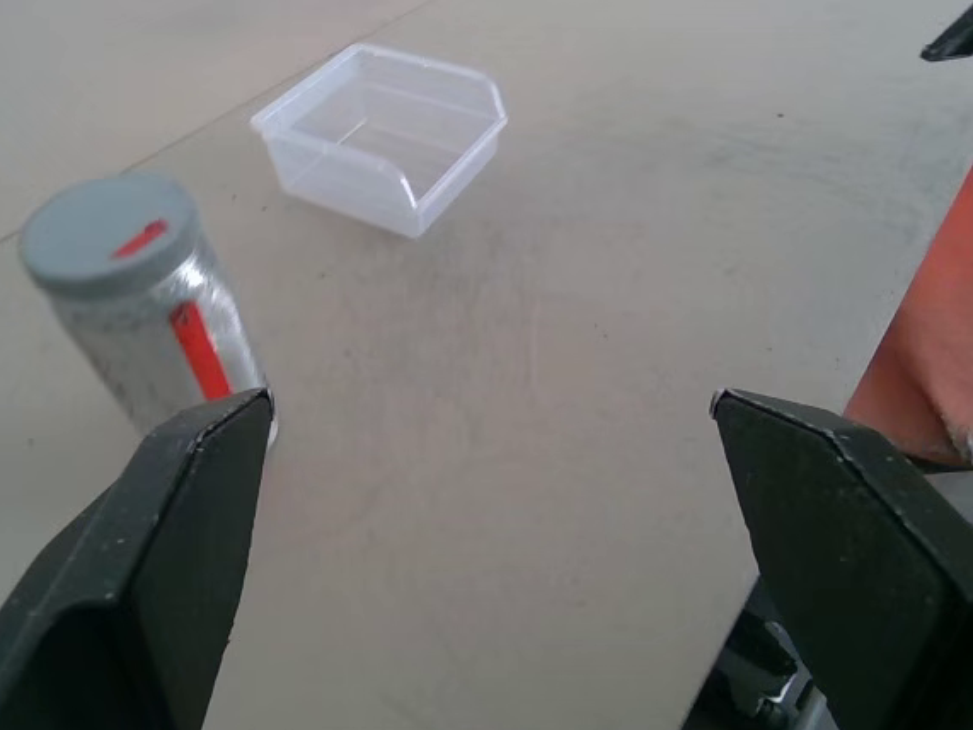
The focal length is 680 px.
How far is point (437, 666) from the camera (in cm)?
20.8
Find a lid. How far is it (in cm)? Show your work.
Position in the image: (108, 237)
Endpoints: (20, 253), (196, 221)
Span in pixels = √((196 - 20)² + (253 - 221)²) = 179 px
Physical span ≈ 4.8 cm
Depth = focal length × physical span / span in pixels = 680 × 4.8 / 179 = 18.2 cm
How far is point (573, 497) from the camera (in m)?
0.24
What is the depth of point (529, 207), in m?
0.35
